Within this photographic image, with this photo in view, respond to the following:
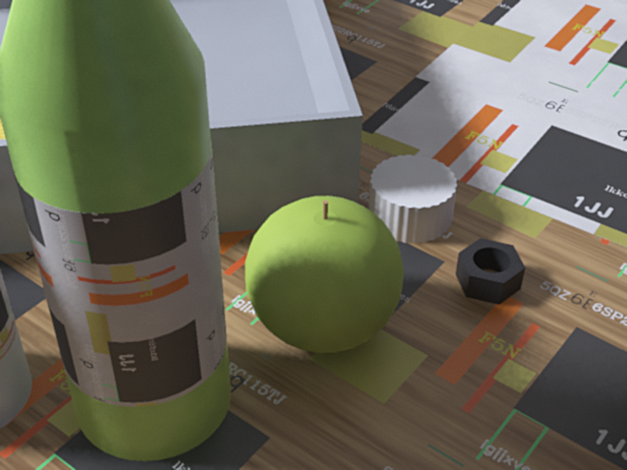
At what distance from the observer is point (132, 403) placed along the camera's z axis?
411 mm

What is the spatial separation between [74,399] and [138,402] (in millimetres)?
42

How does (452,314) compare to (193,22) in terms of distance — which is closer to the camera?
(452,314)

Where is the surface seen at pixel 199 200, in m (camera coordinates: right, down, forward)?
(-0.044, -0.013, 0.363)

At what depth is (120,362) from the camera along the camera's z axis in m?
0.394

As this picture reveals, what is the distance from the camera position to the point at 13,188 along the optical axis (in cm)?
51.6

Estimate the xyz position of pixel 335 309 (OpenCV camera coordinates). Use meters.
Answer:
(0.010, 0.035, 0.444)

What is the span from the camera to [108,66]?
31.1cm

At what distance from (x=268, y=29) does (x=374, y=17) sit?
8.8 cm

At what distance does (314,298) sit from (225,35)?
34.6 centimetres

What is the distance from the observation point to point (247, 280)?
1.537 feet

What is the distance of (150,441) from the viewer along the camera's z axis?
43.0 cm

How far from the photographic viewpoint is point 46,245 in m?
0.361

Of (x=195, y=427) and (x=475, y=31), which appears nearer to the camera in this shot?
(x=195, y=427)

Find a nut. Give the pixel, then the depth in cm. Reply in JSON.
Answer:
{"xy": [490, 260], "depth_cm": 53.3}

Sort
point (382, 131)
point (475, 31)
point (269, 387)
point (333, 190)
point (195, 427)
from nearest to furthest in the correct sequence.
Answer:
point (195, 427) → point (269, 387) → point (333, 190) → point (382, 131) → point (475, 31)

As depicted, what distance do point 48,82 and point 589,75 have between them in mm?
483

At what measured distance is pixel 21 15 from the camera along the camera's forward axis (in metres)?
0.312
